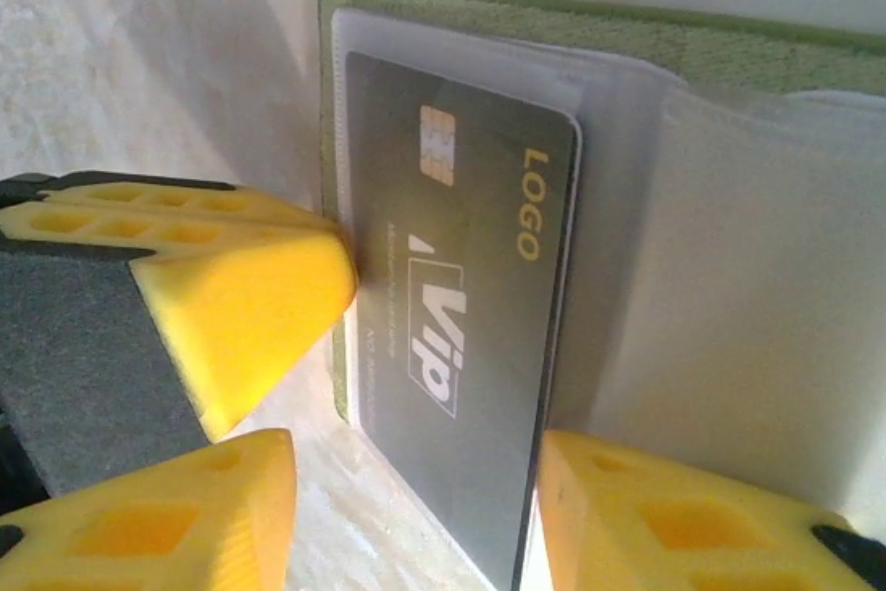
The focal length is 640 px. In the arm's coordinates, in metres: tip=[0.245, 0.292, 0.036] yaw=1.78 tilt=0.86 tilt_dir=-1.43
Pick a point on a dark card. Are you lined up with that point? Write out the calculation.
Dark card: pixel (463, 296)
Where the gripper would land, going straight down: (492, 415)
Error right in the image ≈ -0.006 m
Error up in the image ≈ 0.020 m
Image right, in the arm's axes = (cos(yaw), sin(yaw)) = (cos(1.78), sin(1.78)) = (-0.208, 0.978)
Image up, in the arm's axes = (-sin(yaw), cos(yaw)) = (-0.978, -0.208)
Move = error right · image right + error up · image up = -0.006 · (-0.208, 0.978) + 0.020 · (-0.978, -0.208) = (-0.018, -0.010) m
New position = tip + move = (0.245, 0.292) + (-0.018, -0.010) = (0.227, 0.282) m
Length of the move = √((-0.018)² + (-0.010)²) = 0.021 m
Lined up (within 0.02 m)? 0.021 ≥ 0.02, so no
